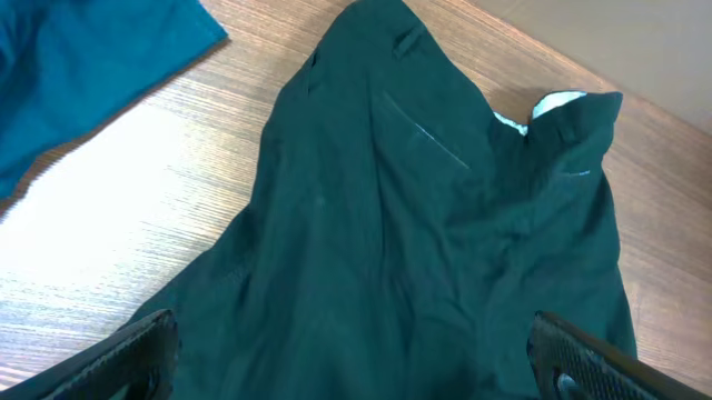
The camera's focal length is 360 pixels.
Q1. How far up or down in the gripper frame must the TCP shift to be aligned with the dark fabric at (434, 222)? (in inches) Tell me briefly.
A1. It's 4.5 inches down in the gripper's frame.

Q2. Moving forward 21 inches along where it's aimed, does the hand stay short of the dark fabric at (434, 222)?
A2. Nope.

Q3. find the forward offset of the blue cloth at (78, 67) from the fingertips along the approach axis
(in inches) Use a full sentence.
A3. Moving straight along its axis, the tool tip reaches the level of the blue cloth at (78, 67) after 9.4 inches.

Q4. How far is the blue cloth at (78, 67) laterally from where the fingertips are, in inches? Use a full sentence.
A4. Centering the tool tip on the blue cloth at (78, 67) calls for a sideways translation of 8.9 inches to the left.

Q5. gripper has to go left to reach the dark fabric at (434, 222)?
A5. Nope.

